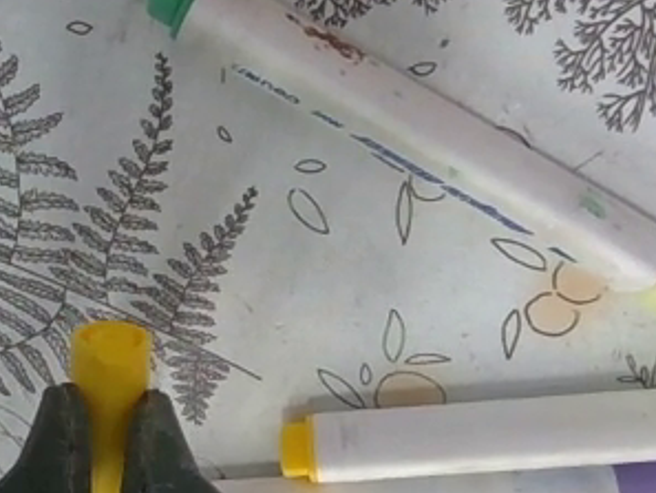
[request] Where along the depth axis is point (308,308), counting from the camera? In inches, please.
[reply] I'd estimate 7.1 in.
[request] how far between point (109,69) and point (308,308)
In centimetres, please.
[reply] About 5.6 cm, straight-line.
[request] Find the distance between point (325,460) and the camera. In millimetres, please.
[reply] Around 178 mm.
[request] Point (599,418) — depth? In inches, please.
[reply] The depth is 7.1 in.
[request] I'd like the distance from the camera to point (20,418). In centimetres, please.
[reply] About 18.8 cm from the camera.
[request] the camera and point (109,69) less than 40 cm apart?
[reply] Yes
